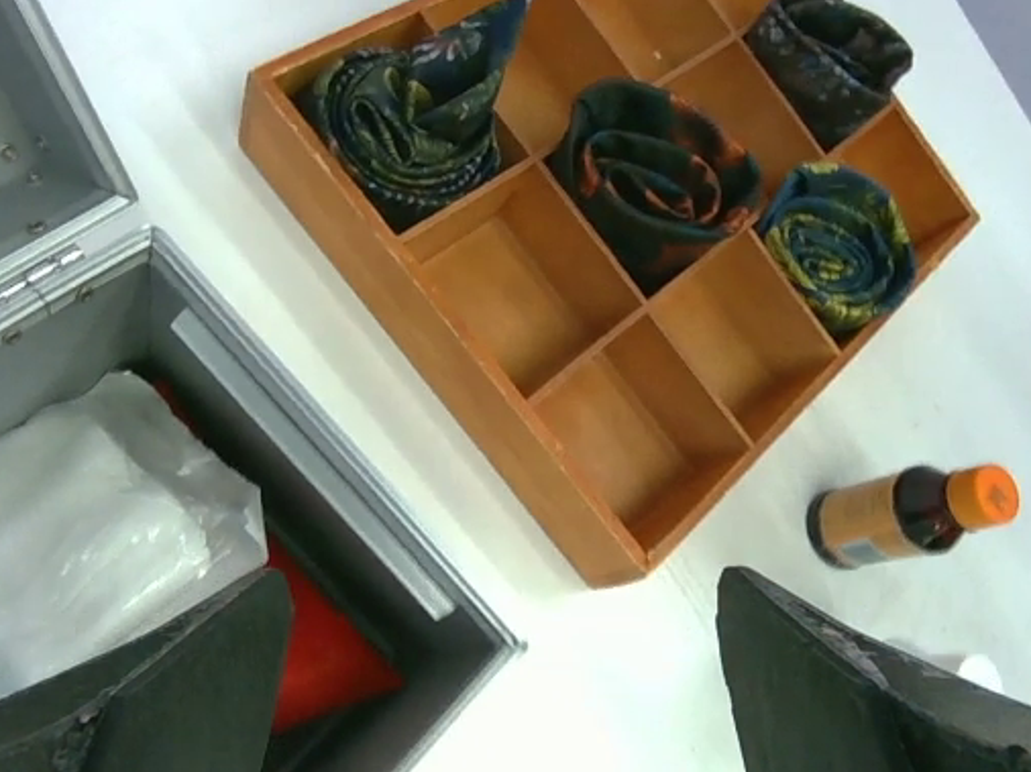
| the brown bottle est. width | 4.1 cm |
| the brown bottle actual length | 10.4 cm |
| camera range to the brown bottle | 37.6 cm |
